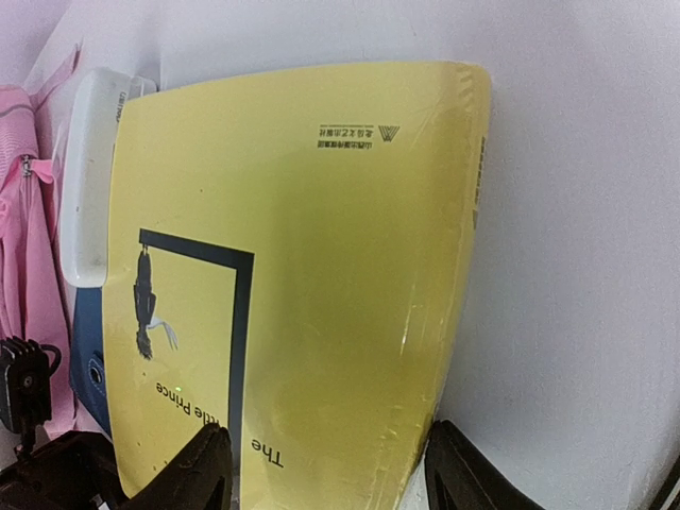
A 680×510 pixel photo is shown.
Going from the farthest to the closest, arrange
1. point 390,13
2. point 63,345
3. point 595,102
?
point 63,345, point 390,13, point 595,102

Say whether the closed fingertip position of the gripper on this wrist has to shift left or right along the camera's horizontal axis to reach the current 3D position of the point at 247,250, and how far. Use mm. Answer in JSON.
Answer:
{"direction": "left", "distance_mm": 26}

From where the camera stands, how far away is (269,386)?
3.94 inches

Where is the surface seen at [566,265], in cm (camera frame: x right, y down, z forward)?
(5.7, 0.2, 7.6)

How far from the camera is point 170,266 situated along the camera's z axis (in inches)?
4.72

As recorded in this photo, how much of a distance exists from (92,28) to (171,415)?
0.308m

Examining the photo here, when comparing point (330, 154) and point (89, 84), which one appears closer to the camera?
point (330, 154)

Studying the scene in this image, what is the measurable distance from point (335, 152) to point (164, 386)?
0.109 meters

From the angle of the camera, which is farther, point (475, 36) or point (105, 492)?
point (105, 492)

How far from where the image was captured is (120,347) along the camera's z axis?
0.143 metres

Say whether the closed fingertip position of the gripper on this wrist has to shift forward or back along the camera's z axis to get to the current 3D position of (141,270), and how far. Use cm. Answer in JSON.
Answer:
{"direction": "forward", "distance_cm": 3.6}

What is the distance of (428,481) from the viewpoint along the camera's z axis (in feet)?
0.290

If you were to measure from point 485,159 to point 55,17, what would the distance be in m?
0.566

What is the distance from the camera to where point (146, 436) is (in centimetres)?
14.0

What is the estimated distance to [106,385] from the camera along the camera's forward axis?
0.155 m

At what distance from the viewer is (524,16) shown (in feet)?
0.248

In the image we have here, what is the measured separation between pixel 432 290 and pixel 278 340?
0.044m

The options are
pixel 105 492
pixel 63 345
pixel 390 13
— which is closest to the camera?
pixel 390 13

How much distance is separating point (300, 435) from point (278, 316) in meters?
0.035

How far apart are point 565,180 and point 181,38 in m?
0.176

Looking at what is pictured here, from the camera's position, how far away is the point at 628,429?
6.6 cm

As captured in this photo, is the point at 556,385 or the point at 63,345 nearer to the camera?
the point at 556,385

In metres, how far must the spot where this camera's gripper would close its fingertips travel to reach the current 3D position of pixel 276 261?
0.053

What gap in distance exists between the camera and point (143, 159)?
0.127 meters

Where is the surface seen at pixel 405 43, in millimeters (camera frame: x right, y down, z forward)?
(21, -63, 94)

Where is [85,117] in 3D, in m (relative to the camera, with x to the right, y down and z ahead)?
(-0.110, -0.062, 0.130)

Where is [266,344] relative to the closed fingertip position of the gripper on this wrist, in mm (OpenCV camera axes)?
(-21, -26, 6)
